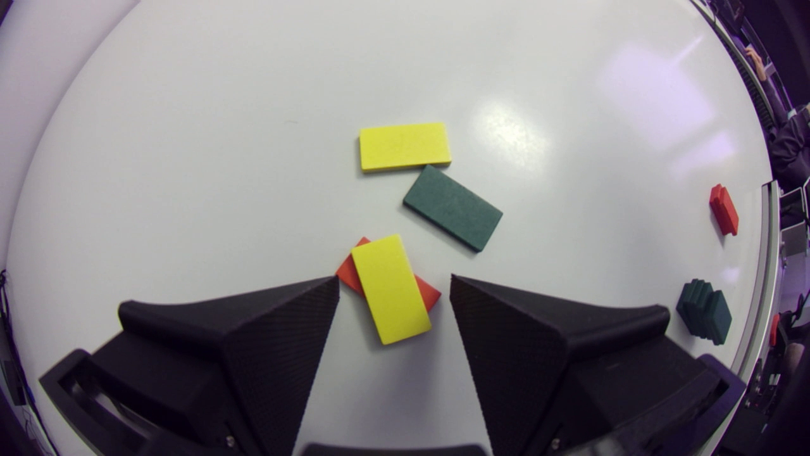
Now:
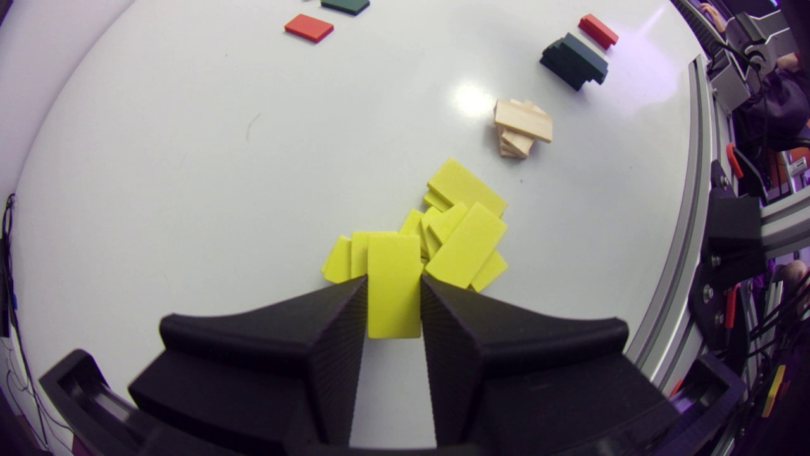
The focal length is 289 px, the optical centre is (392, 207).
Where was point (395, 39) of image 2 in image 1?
hidden
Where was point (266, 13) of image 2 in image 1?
[284, 196]
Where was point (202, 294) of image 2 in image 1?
out of view
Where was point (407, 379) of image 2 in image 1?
out of view
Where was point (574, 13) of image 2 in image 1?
[706, 174]
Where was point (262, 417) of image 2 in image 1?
on the gripper
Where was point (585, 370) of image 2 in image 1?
on the gripper
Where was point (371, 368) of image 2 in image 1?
out of view
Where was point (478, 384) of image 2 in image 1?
on the gripper
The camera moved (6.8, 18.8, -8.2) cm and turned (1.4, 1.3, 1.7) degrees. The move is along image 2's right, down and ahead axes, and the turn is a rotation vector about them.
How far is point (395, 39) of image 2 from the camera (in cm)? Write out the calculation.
Match in image 1: hidden, so can't triangulate
Depth by eye ~ 19.9 cm
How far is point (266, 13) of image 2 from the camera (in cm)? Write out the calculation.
Match in image 1: (284, 196)
Lens distortion: too large to triangulate
Depth by eye ~ 21.3 cm
